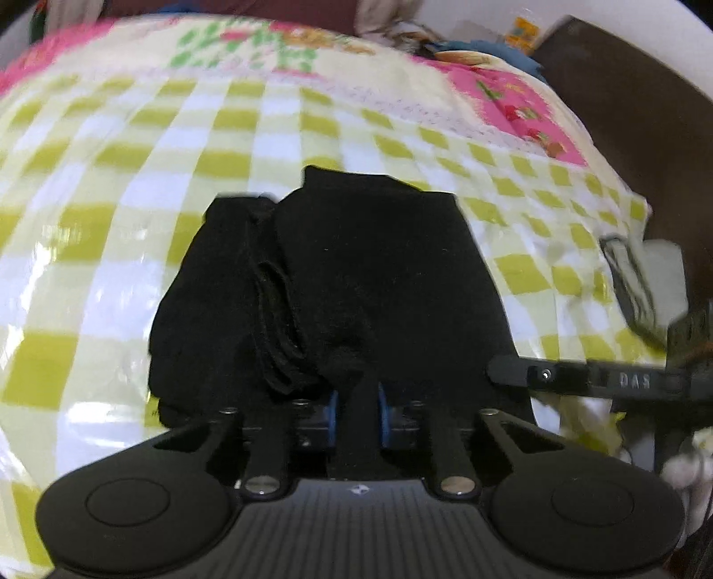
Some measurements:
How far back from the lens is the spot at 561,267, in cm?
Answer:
40.1cm
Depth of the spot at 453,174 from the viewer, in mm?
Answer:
460mm
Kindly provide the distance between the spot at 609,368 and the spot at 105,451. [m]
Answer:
0.280m
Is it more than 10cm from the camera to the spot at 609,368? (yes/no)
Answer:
Yes
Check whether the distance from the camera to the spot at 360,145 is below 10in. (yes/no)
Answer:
No
